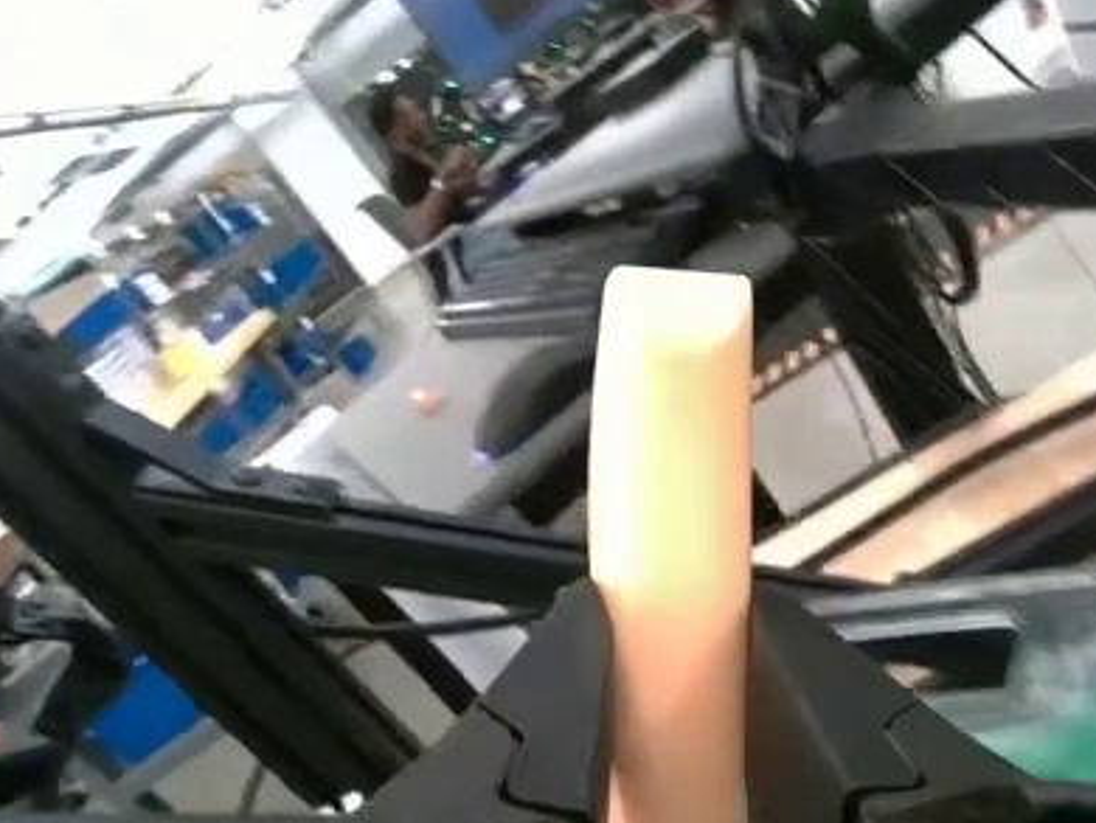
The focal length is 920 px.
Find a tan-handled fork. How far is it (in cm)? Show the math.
Location: (670, 532)
Opposite edges: (605, 623), (751, 623)
Size in the image = 751 − 605 = 146 px
True size ≈ 1.5 cm
Distance from the camera = focal length × true size / size in the image = 920 × 1.5 / 146 = 9.5 cm
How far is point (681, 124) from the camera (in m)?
0.866
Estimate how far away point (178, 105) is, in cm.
401.8
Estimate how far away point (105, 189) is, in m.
4.066
